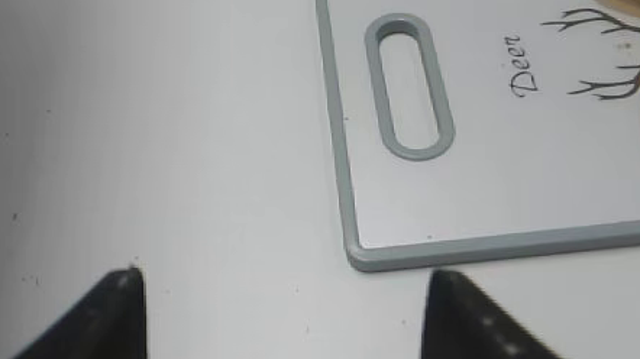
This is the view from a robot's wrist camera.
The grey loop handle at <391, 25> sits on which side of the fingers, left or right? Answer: right
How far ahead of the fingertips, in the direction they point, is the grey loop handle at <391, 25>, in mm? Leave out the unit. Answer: 333
